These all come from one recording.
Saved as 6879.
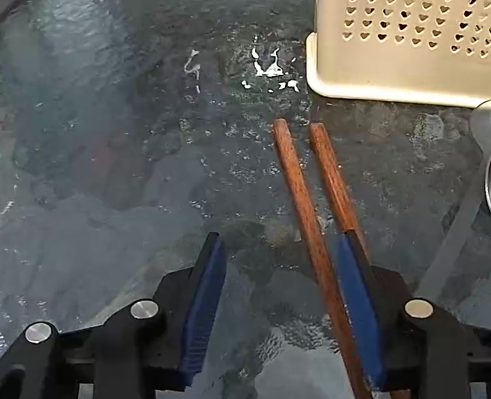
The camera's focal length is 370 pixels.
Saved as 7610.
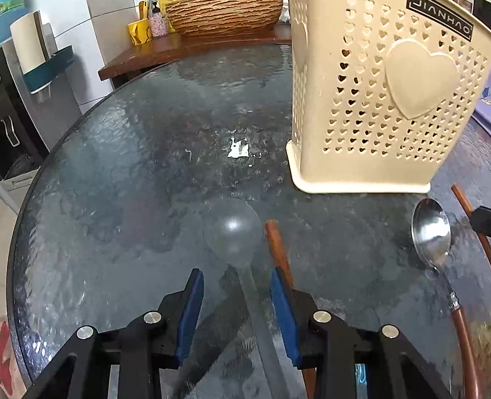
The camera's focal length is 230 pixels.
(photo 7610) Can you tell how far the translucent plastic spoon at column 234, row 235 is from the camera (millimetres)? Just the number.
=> 149
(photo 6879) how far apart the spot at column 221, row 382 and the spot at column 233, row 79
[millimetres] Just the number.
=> 157
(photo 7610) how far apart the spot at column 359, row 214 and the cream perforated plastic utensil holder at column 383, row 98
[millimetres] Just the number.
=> 84
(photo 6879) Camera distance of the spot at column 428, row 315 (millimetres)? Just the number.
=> 74
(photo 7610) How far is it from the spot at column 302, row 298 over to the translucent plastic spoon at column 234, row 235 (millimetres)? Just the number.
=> 69
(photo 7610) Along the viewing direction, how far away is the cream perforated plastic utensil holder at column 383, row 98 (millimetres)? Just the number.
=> 104
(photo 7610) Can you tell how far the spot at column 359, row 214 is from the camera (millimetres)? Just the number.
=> 155
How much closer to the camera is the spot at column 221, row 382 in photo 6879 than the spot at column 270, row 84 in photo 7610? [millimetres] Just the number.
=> 180
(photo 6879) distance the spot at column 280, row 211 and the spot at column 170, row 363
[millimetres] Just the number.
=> 94
